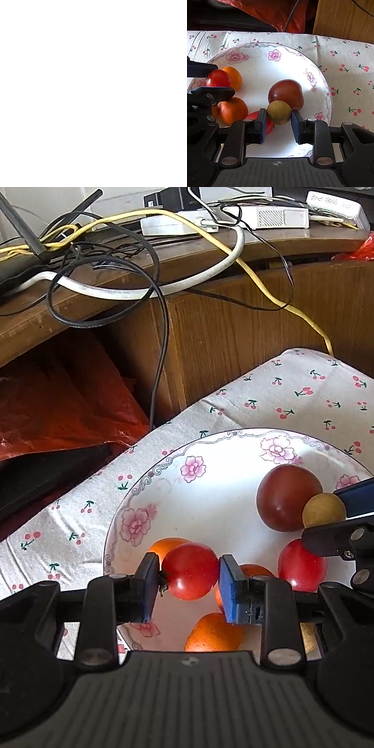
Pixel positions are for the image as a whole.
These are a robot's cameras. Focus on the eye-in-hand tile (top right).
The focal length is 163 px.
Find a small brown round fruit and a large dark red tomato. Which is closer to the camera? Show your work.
Small brown round fruit: at (278, 112), depth ≈ 14.1 cm
Large dark red tomato: at (286, 94), depth ≈ 16.7 cm
Depths: 14.1 < 16.7
Closer: small brown round fruit
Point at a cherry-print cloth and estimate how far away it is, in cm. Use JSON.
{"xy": [361, 72], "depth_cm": 22.5}
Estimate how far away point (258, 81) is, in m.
0.22
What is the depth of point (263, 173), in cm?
4.7
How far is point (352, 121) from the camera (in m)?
0.19
